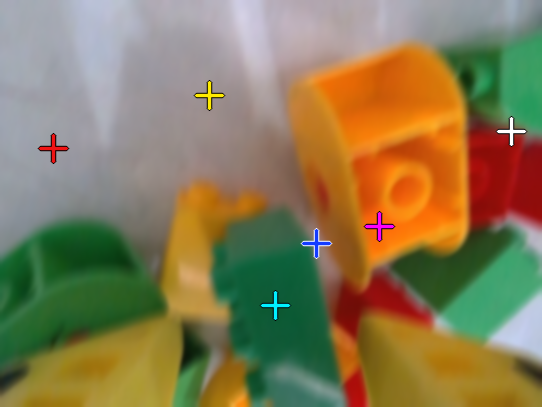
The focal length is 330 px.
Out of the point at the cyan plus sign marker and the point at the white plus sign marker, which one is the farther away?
point at the white plus sign marker
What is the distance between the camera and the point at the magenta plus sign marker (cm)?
8.8
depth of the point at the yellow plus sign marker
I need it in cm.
10.1
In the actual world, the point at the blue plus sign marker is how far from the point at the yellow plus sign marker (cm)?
6.7
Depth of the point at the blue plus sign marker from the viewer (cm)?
13.0
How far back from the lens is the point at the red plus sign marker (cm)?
9.5
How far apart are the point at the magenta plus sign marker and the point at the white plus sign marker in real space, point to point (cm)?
6.1
